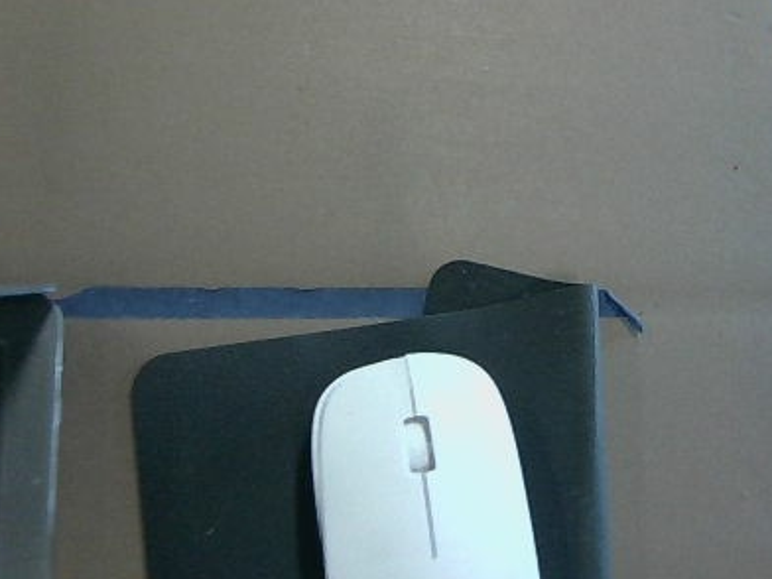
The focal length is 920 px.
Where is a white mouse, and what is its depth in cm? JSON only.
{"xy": [422, 513], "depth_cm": 24.9}
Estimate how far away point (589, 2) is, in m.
0.358
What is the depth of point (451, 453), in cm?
25.7
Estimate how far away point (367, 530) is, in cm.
24.5
